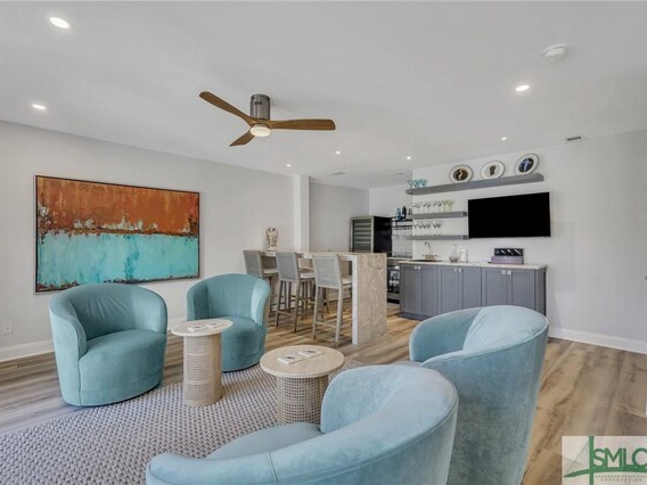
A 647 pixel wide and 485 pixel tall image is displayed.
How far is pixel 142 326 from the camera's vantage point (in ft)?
10.2

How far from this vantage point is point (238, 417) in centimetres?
243

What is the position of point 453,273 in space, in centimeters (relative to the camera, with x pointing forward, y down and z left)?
(499, 46, -189)

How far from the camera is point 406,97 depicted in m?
3.04

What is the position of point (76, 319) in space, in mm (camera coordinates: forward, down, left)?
(2584, 597, 1916)

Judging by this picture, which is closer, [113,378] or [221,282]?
[113,378]

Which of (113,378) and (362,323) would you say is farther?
(362,323)

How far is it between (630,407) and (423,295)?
2.82m

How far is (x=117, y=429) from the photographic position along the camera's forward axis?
2.24m

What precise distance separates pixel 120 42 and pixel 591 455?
3.90 meters

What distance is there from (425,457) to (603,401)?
2.89 metres

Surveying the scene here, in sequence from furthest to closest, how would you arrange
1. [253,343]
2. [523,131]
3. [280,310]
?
1. [280,310]
2. [523,131]
3. [253,343]

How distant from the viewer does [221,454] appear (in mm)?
1227

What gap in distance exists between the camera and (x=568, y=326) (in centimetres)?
446

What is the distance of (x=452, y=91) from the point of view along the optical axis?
2.94 m

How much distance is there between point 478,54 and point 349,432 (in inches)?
100

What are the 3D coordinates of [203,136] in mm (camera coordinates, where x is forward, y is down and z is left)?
(4074, -1289, 1458)

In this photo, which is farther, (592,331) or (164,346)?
(592,331)

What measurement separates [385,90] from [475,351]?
7.56 ft

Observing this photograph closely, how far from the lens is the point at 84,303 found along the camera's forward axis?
114 inches

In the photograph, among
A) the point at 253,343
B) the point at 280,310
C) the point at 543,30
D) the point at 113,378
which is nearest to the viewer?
the point at 543,30

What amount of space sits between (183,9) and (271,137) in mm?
2273

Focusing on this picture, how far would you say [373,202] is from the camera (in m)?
8.40
